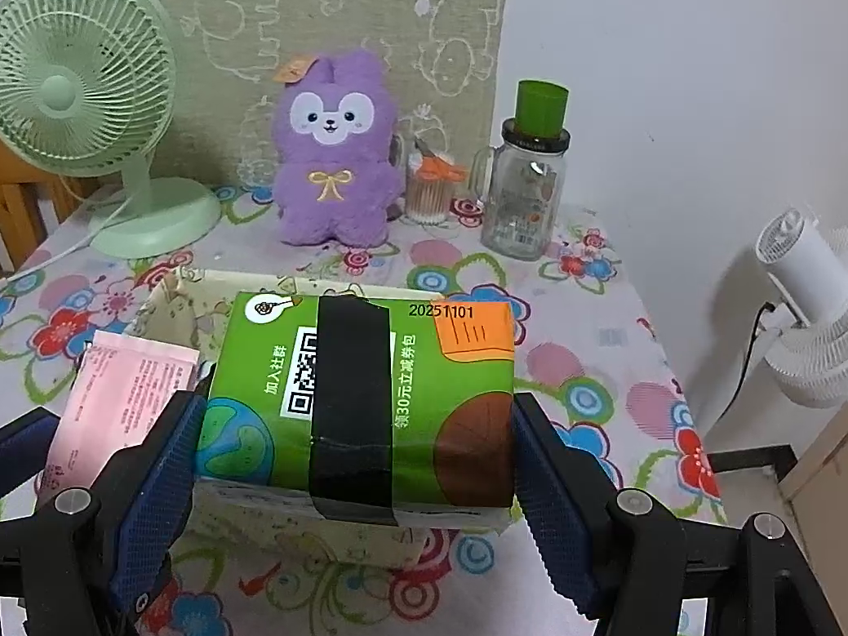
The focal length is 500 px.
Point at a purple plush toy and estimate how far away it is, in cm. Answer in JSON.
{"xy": [334, 153], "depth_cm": 51.3}
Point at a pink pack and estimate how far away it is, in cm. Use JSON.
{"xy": [122, 389], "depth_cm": 13.8}
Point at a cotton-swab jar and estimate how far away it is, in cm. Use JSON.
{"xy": [432, 193], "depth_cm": 57.0}
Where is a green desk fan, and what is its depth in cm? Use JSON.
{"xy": [81, 104], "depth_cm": 38.5}
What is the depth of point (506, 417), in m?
0.10
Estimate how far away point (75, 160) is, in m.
0.43
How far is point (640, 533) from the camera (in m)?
0.06
